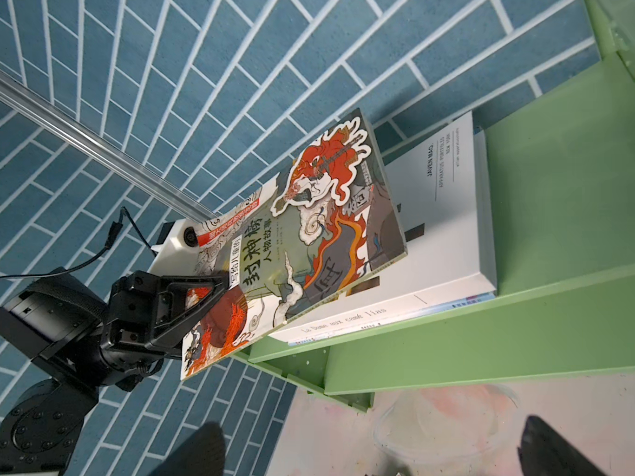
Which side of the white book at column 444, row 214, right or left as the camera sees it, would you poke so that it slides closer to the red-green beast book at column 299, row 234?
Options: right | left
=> right
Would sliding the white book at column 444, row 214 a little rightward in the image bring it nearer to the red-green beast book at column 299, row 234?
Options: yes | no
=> no
